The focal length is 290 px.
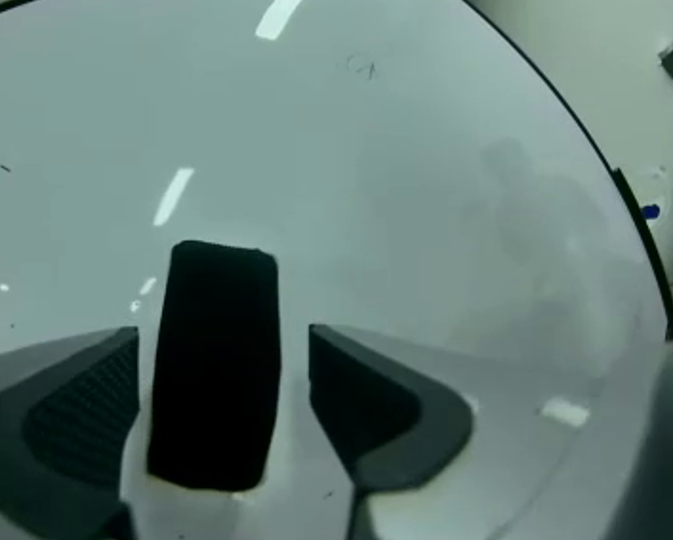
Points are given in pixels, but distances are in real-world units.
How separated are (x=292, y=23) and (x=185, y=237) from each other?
0.24m

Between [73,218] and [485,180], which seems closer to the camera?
[73,218]

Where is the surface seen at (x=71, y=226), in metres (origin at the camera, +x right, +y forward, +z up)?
(-0.142, 0.113, 0.016)

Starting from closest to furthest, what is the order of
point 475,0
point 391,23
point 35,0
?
1. point 35,0
2. point 391,23
3. point 475,0

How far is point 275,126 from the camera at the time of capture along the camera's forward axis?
0.18 meters

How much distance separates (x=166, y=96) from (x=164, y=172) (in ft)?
0.21

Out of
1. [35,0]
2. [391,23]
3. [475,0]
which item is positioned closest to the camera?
[35,0]

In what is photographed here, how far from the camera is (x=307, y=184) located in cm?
18.3

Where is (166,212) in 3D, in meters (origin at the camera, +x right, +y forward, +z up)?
(-0.094, 0.140, 0.029)

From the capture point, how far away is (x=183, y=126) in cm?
15.2

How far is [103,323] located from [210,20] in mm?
267

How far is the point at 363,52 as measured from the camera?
245 mm

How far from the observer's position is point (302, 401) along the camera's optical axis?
0.506 ft

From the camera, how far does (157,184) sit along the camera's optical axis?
0.14 metres

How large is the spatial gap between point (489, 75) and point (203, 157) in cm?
39.2

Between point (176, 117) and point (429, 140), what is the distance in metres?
0.21

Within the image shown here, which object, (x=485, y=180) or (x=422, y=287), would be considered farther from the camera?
(x=485, y=180)

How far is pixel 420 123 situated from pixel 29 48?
0.36m

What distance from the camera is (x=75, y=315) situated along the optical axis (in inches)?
4.30

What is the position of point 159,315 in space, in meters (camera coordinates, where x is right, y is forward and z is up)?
(-0.086, 0.130, -0.028)

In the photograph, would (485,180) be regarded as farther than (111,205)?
Yes

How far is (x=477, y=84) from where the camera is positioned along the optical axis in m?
0.31

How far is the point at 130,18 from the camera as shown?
14.4cm
